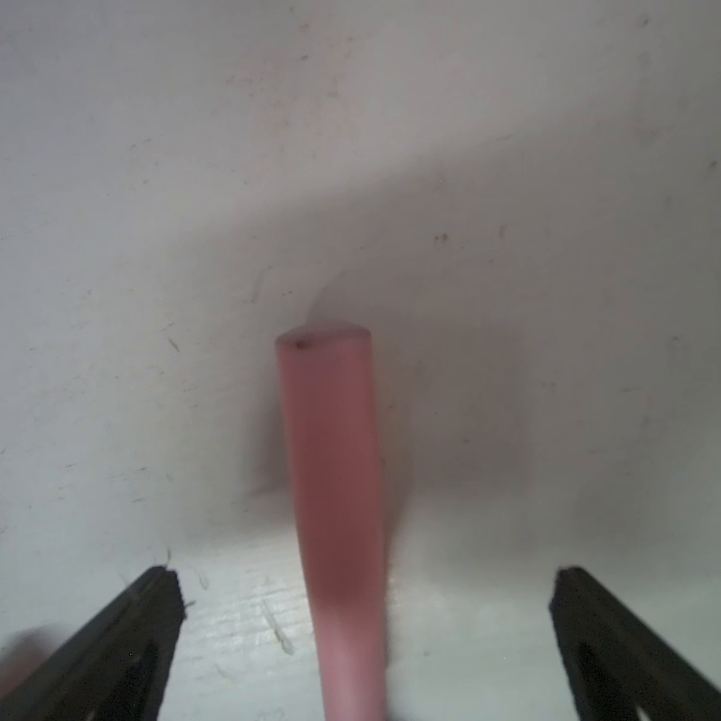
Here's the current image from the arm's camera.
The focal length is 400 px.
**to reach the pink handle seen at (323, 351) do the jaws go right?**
No

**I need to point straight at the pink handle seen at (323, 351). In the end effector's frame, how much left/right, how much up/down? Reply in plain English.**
To line the gripper up with the pink handle seen at (323, 351) in its own frame, it should move 1.1 cm to the left and 4.6 cm up.

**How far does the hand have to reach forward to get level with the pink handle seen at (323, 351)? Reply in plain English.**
Moving straight along its axis, the tool tip reaches the level of the pink handle seen at (323, 351) after 2.4 cm.

